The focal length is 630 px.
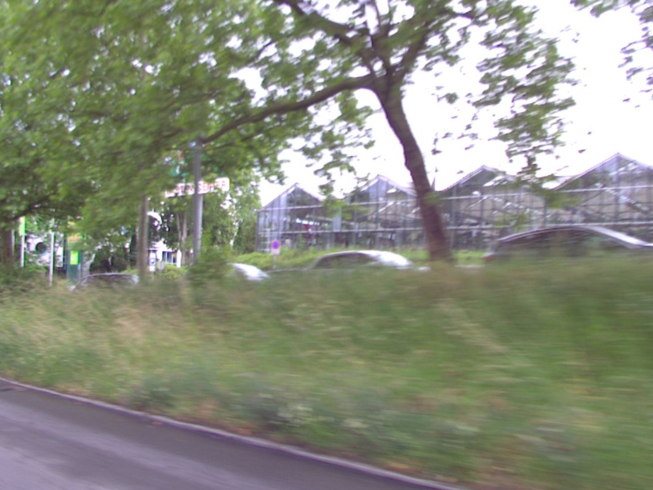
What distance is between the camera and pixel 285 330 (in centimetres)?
956

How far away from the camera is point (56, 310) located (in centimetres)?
1459

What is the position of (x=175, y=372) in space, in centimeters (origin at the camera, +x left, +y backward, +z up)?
(219, -898, -179)

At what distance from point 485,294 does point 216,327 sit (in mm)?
5001

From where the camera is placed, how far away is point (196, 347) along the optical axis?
978cm

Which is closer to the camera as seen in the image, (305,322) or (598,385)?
(598,385)

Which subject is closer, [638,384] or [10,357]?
[638,384]

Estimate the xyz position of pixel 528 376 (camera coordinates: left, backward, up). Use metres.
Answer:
(-2.12, -6.48, -1.34)

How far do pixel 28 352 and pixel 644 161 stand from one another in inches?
938

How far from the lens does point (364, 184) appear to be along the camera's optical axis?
53.5ft

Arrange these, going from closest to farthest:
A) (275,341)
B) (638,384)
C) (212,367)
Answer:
1. (638,384)
2. (212,367)
3. (275,341)

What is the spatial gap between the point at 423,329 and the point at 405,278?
160 centimetres

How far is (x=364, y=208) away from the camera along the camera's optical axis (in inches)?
631

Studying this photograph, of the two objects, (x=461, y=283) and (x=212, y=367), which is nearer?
(x=212, y=367)

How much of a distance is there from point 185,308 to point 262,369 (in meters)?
4.53

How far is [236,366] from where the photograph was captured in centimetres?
856

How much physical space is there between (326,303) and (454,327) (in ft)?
9.64

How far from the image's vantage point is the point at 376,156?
15.6m

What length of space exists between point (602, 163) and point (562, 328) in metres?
21.8

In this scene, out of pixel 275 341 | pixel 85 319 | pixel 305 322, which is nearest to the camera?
pixel 275 341

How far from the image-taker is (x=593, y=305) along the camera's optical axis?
7.66m

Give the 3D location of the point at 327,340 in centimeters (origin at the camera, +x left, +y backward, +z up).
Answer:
(-1, -913, -137)

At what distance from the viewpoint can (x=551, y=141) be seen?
1098cm
